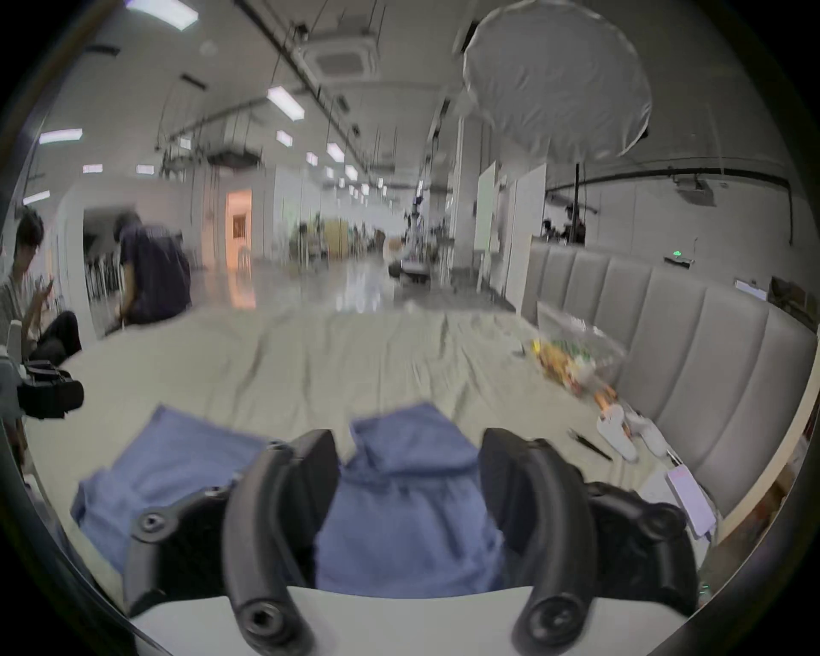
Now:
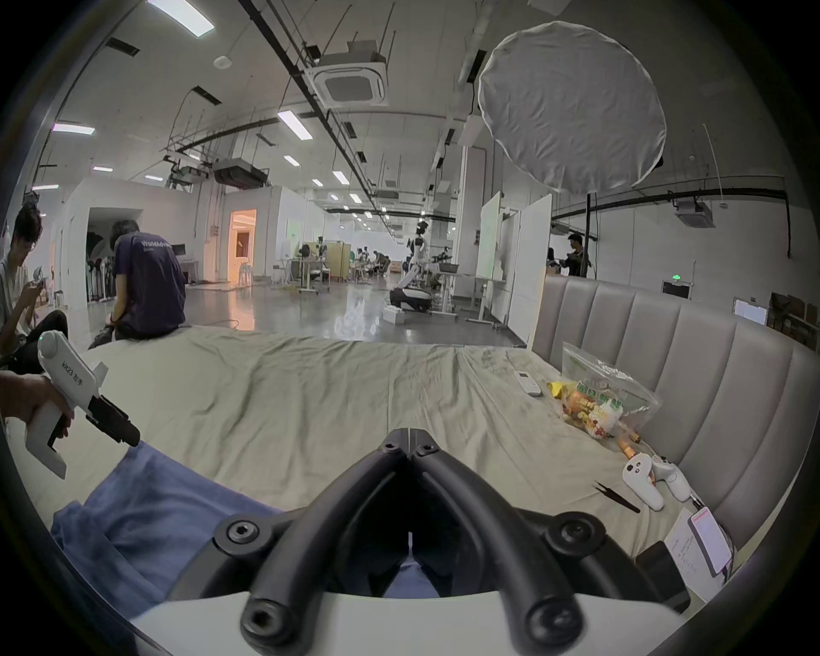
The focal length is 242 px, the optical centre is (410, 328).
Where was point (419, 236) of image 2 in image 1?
[415, 209]
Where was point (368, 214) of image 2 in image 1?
[365, 189]
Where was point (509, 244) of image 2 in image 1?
[505, 215]
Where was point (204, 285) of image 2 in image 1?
[204, 270]
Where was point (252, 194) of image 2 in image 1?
[246, 176]
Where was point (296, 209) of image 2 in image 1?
[291, 188]
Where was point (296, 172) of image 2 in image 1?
[289, 151]
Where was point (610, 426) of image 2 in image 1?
[584, 379]
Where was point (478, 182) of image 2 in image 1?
[475, 152]
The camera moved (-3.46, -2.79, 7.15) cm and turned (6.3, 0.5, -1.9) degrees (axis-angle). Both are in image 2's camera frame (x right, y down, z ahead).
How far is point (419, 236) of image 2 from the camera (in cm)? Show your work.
In image 1: (415, 209)
Lens distortion: too large to triangulate
Estimated depth ≈ 384.6 cm
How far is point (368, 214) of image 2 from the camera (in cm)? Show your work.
In image 1: (365, 189)
Lens distortion: too large to triangulate
Estimated depth ≈ 663.1 cm
